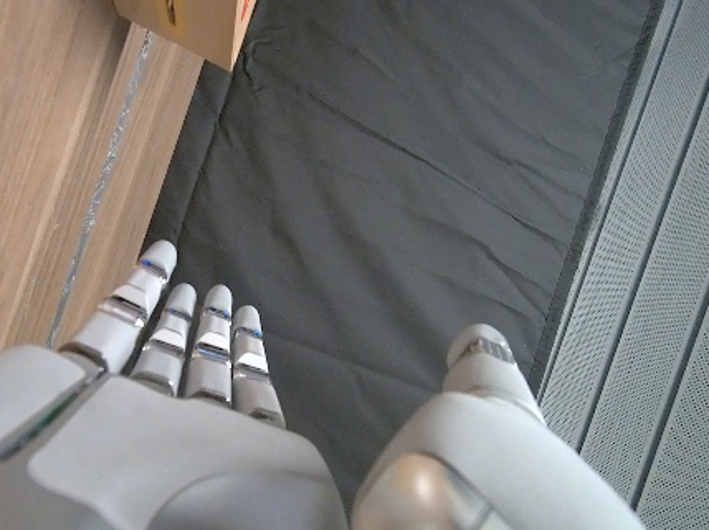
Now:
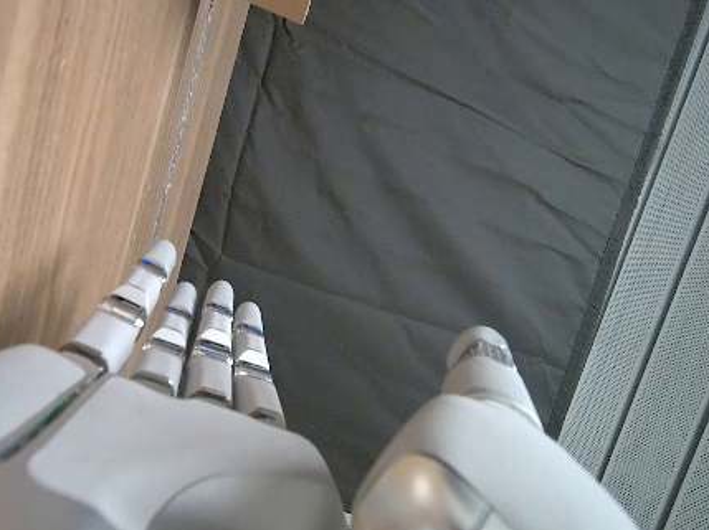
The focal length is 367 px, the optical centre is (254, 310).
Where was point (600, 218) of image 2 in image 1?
[546, 277]
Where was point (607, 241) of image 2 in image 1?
[552, 299]
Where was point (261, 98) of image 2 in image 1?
[218, 136]
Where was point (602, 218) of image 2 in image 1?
[547, 277]
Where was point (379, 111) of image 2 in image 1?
[336, 159]
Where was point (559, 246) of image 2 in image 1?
[507, 302]
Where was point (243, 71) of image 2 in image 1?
[201, 108]
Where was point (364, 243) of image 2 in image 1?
[318, 288]
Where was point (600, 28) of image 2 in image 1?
[544, 101]
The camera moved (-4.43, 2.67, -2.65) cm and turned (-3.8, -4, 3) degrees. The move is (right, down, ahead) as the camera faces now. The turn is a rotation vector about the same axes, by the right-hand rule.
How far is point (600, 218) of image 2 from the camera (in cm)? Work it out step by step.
Match in image 1: (546, 277)
Lens distortion: small, but non-square pixels can throw off triangulation
Estimated depth ≈ 75.6 cm
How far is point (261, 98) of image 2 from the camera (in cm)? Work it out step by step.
Match in image 1: (218, 136)
Lens distortion: small, but non-square pixels can throw off triangulation
Estimated depth ≈ 61.8 cm
